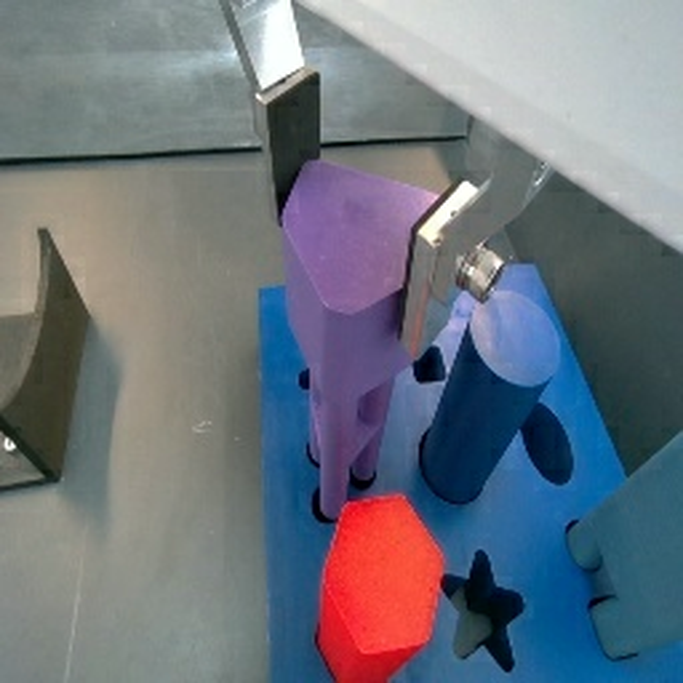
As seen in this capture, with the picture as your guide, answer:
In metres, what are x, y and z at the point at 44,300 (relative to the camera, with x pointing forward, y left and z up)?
(0.296, 0.208, 0.022)

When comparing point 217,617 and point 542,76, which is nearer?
point 542,76

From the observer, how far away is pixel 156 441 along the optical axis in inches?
12.36

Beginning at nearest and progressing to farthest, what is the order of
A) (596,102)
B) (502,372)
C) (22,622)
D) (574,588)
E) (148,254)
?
(596,102) < (502,372) < (574,588) < (22,622) < (148,254)

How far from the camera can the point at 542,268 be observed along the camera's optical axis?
40.3cm

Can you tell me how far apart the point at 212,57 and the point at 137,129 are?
10.3cm

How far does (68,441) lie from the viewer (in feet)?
1.019

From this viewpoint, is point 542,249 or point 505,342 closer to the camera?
point 505,342

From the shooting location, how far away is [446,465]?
0.759 feet

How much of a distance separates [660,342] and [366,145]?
0.331 m

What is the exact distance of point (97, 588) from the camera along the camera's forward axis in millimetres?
266

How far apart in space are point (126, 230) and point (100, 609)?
0.874ft

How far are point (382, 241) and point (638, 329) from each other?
0.273 m

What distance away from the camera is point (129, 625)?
0.847 feet

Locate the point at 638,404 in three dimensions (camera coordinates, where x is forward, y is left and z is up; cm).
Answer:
(30.5, -22.6, -3.5)

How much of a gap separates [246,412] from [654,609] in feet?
0.857

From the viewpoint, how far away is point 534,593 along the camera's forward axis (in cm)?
23.0

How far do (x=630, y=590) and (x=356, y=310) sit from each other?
0.183 meters

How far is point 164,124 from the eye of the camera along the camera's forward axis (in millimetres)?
462

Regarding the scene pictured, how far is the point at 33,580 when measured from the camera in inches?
10.51

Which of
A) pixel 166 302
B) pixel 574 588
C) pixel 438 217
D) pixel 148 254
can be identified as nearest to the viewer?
pixel 438 217

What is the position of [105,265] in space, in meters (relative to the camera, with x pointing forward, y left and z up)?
(0.391, 0.216, 0.054)

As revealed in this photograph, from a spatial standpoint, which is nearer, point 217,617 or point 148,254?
point 217,617
